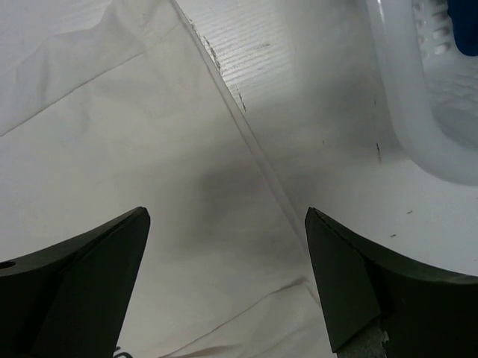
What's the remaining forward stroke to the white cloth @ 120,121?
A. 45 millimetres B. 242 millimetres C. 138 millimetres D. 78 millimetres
D
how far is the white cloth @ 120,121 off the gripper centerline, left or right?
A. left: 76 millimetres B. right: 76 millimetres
A
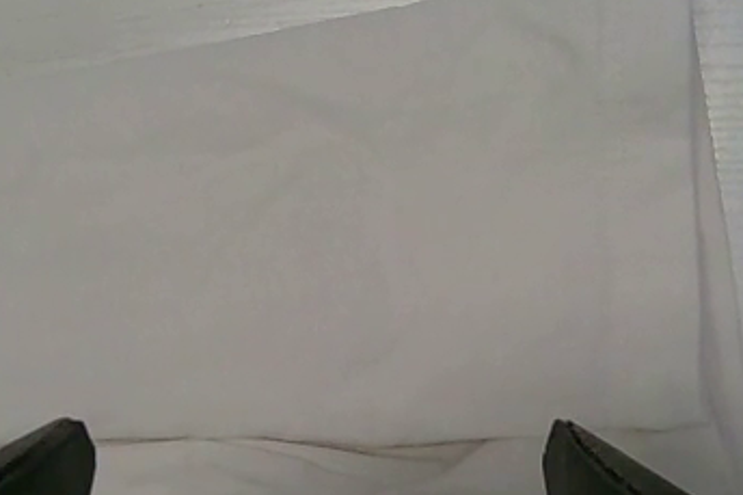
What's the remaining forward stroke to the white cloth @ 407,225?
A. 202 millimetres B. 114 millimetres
B
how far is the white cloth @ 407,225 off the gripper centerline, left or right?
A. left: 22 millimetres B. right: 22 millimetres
B
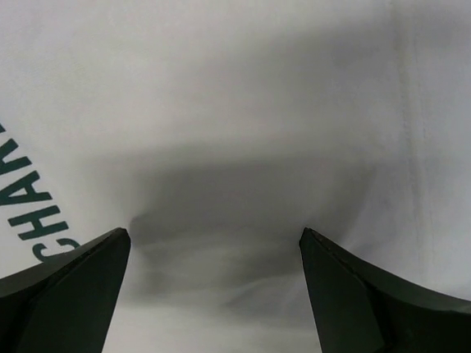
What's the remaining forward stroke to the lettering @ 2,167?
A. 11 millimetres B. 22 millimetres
B
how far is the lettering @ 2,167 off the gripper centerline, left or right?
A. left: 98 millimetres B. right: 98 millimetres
A
